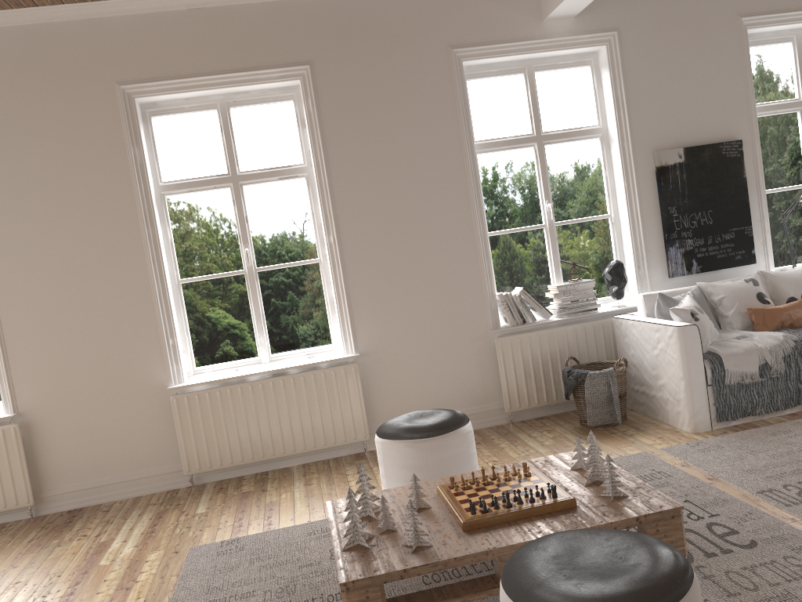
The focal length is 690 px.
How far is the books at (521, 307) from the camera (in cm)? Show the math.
Endpoints: (512, 291), (527, 322)
Real span ≈ 24.7 cm
Span in the image = √((527 − 512)² + (322 − 291)²) = 34 px
Distance from the camera = focal length × real span / span in the image = 690 × 24.7 / 34 = 501.3 cm
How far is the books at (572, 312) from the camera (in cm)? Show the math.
Endpoints: (552, 314), (597, 311)
Real span ≈ 32.2 cm
Span in the image = √((597 − 552)² + (314 − 311)²) = 45 px
Distance from the camera = focal length × real span / span in the image = 690 × 32.2 / 45 = 493.7 cm
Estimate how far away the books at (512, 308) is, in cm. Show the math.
Endpoints: (504, 292), (521, 324)
Real span ≈ 25.8 cm
Span in the image = √((521 − 504)² + (324 − 292)²) = 36 px
Distance from the camera = focal length × real span / span in the image = 690 × 25.8 / 36 = 494.5 cm
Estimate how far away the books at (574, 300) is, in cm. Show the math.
Endpoints: (552, 301), (597, 298)
Real span ≈ 32.1 cm
Span in the image = √((597 − 552)² + (301 − 298)²) = 45 px
Distance from the camera = focal length × real span / span in the image = 690 × 32.1 / 45 = 492.2 cm
